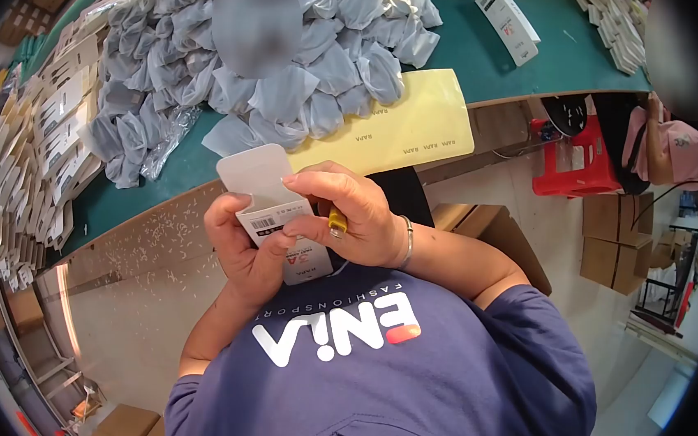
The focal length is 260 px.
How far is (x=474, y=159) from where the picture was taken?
3.399 ft

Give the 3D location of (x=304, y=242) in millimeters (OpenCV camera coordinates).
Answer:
(-43, 24, 240)

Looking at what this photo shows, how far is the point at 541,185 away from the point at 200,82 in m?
1.406

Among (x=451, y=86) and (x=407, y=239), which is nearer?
(x=407, y=239)

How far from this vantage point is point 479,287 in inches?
10.92

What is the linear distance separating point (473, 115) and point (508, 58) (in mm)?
849

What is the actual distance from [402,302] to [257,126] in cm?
23.9

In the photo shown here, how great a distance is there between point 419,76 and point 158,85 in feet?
1.073

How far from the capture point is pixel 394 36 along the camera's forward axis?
247mm

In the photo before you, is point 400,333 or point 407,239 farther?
point 407,239

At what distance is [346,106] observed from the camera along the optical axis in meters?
0.266

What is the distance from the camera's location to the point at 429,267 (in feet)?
0.859

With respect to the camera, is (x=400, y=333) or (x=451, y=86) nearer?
(x=400, y=333)

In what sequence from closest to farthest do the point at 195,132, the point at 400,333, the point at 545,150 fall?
the point at 400,333 → the point at 195,132 → the point at 545,150

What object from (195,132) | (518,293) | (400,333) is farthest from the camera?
(195,132)

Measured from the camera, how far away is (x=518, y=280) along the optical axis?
0.888 feet

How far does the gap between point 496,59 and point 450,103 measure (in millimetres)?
132

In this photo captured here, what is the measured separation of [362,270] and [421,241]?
0.276 ft

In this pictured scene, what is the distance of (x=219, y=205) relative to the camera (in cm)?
18.0

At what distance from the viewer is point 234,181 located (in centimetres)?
19.2

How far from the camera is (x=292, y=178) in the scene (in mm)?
182

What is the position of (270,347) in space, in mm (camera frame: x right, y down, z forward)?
(-66, 112, 192)

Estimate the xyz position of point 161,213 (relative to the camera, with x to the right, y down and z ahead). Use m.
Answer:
(-0.929, -0.015, 1.018)
